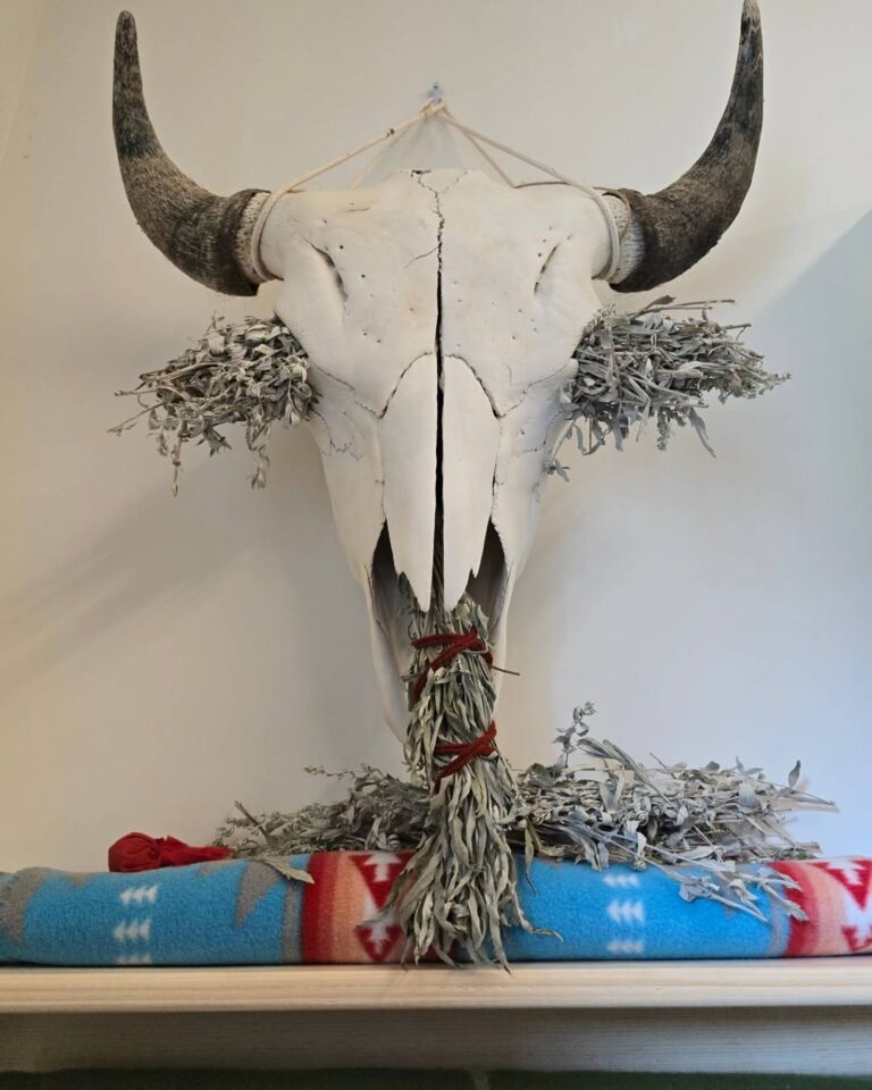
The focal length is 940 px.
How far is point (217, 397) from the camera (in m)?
0.713
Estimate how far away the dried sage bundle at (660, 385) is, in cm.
72.2
